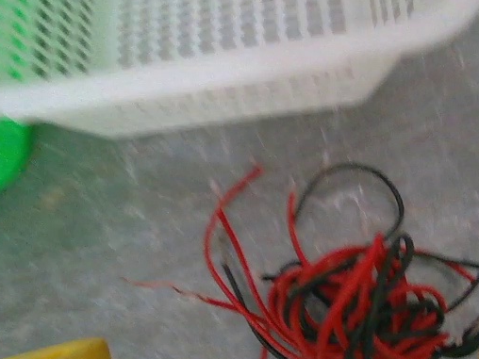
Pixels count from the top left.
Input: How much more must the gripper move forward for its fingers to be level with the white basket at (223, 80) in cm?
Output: 8.3 centimetres
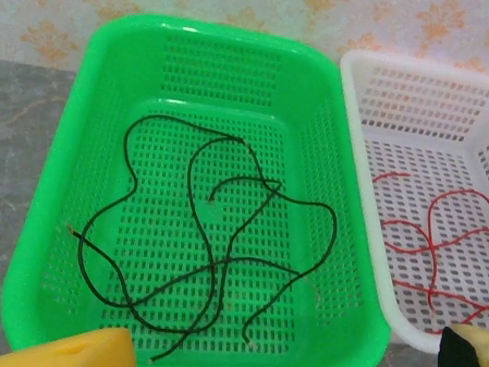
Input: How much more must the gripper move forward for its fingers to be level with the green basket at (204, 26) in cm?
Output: 42.8 centimetres
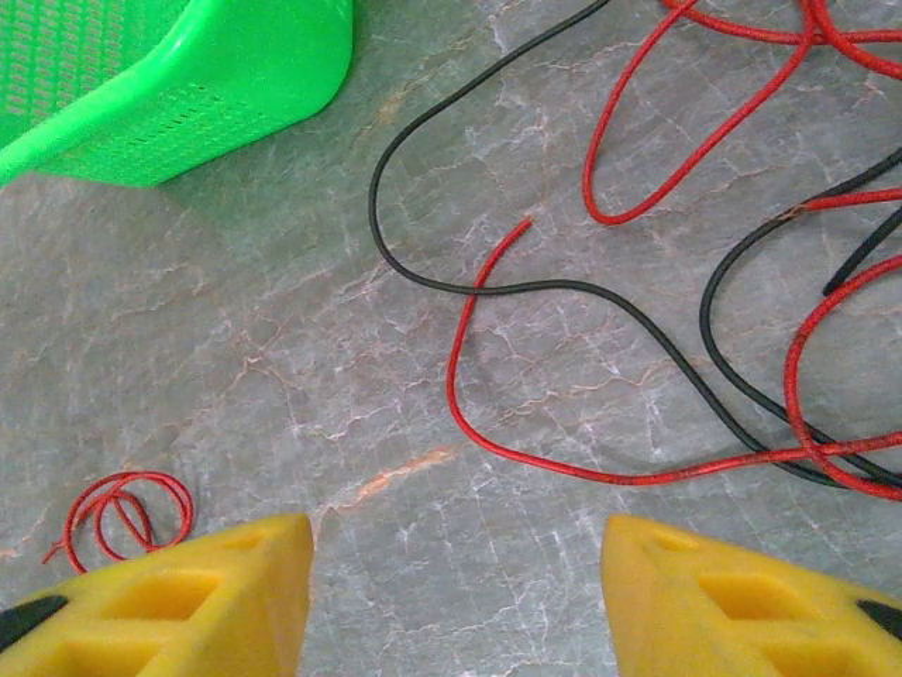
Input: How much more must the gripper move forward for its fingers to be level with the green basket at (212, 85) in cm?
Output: 18.1 centimetres
